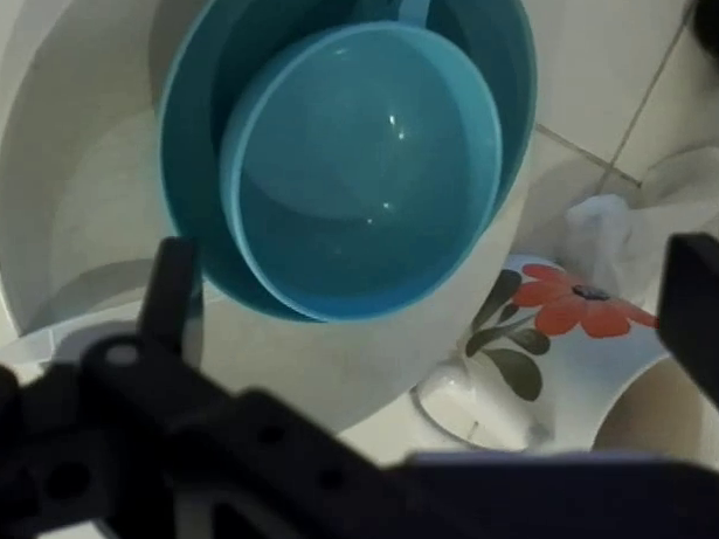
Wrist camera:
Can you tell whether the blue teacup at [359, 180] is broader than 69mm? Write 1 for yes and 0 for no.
1
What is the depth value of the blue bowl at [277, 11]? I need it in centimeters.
Approximately 28.5cm.
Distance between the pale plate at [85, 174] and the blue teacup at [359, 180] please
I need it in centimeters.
Roughly 10.0cm.
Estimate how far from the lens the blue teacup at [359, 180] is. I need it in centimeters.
Roughly 32.1cm from the viewpoint.
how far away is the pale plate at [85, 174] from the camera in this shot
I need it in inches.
Maybe 11.6in.
